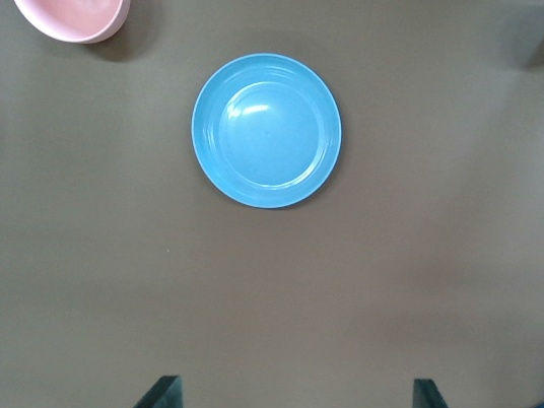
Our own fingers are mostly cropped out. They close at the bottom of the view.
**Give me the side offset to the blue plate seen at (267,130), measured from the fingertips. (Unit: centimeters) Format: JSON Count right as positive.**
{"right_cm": -6.8}

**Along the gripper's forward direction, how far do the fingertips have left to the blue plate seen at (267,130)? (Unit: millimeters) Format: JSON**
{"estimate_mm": 397}

